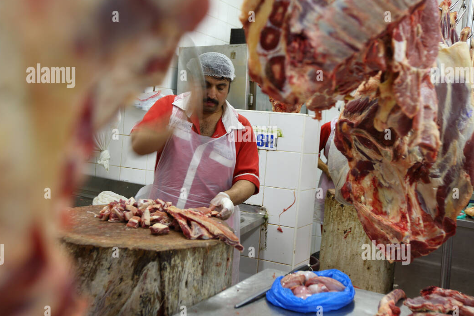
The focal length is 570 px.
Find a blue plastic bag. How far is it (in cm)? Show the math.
Position in the image: (313, 299)
Edge pixels: (267, 299), (354, 291)
Size in the image = sqrt((354 - 267)^2 + (299 - 291)^2) = 87 px
Actual size ≈ 28.9 cm
Depth = focal length * actual size / size in the image = 570 * 28.9 / 87 = 189.3 cm
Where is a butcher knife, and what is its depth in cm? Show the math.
Position in the image: (268, 288)
Edge pixels: (234, 307), (309, 264)
Size in the image = sqrt((309 - 234)^2 + (307 - 264)^2) = 86 px
Actual size ≈ 29.5 cm
Depth = focal length * actual size / size in the image = 570 * 29.5 / 86 = 195.5 cm
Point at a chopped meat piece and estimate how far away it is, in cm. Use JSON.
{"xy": [389, 313], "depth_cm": 174.3}
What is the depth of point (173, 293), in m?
2.042
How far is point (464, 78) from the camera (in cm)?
169.1
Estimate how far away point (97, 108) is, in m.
0.913
